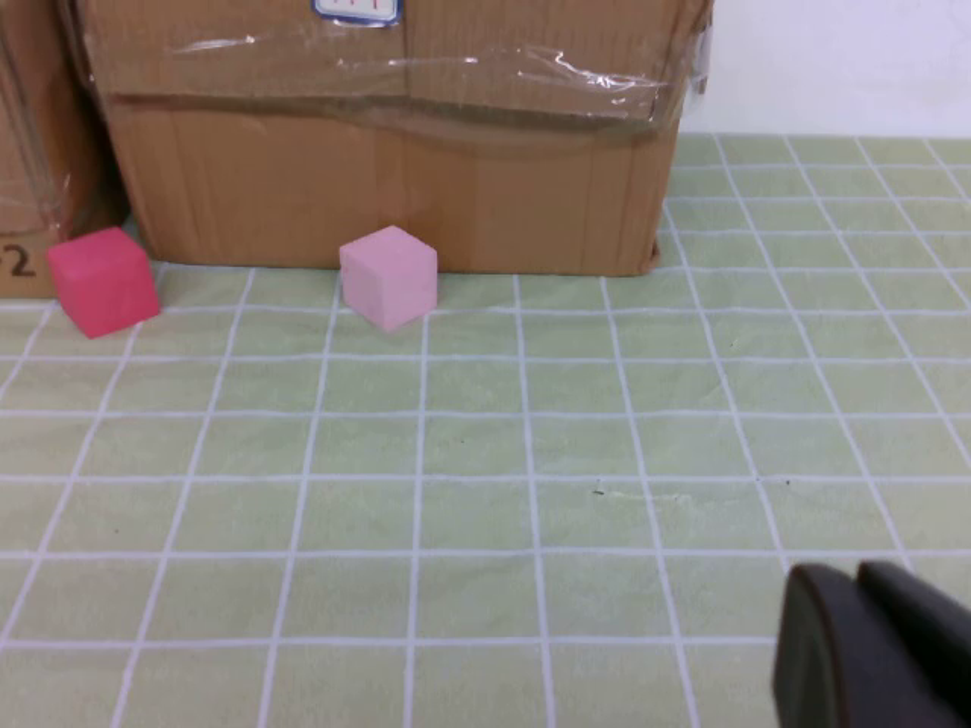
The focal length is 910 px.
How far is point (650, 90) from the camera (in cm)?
61.2
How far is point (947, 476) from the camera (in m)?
0.57
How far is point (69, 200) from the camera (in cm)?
64.9
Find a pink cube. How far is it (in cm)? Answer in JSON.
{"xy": [389, 269], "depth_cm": 64.1}
